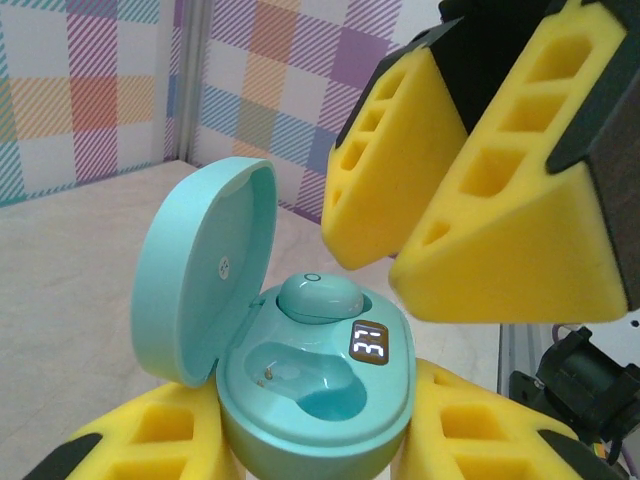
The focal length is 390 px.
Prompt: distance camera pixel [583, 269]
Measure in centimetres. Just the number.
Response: 6.5

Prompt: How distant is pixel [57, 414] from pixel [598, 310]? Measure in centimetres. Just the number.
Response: 40.0

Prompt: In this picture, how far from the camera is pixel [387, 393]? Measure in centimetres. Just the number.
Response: 7.0

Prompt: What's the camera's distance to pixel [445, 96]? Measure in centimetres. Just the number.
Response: 11.3

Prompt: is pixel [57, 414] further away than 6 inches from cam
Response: Yep

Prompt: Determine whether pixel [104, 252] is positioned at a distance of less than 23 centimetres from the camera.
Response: Nope

